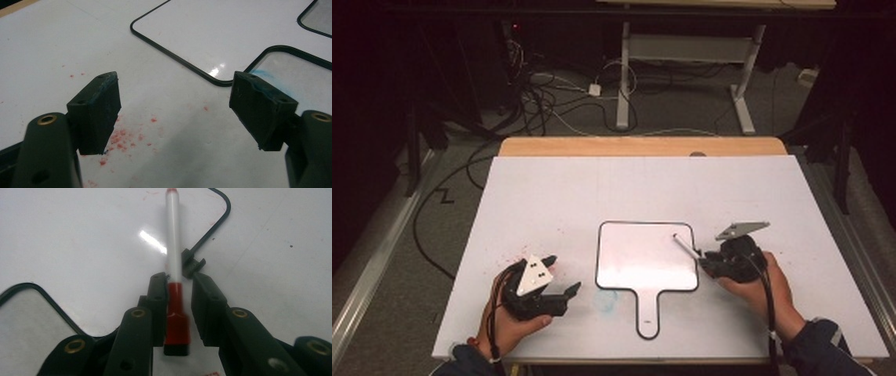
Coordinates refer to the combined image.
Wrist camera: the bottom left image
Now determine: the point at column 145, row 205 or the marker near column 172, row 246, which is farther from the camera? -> The point at column 145, row 205 is the more distant one.
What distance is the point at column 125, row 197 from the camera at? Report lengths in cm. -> Estimated at 15.3 cm.
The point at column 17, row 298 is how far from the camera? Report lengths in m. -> Around 0.124 m.
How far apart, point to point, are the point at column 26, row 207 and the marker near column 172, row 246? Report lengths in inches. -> About 5.5 in apart.
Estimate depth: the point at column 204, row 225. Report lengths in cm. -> Looks like 14.0 cm.
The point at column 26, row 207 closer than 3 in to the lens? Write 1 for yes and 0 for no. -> 0
